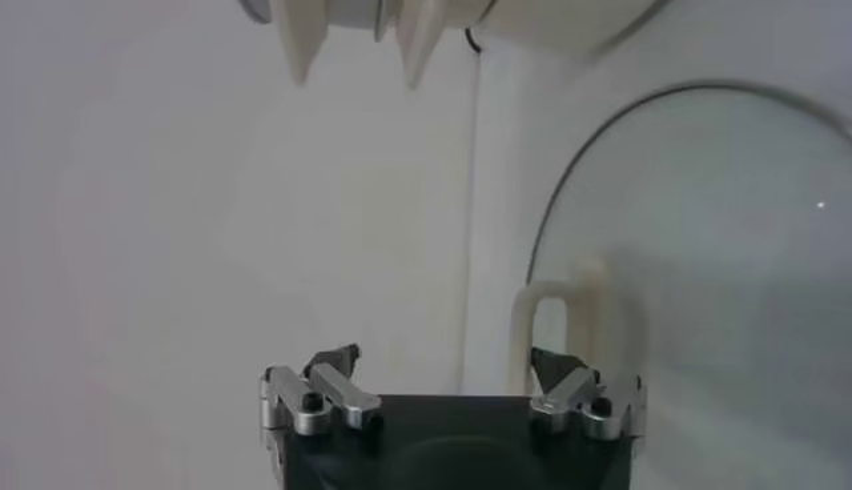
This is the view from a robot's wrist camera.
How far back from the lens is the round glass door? 7.3 inches
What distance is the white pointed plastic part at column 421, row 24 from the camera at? 7.2 inches
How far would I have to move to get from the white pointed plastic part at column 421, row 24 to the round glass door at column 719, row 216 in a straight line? 5.9 inches
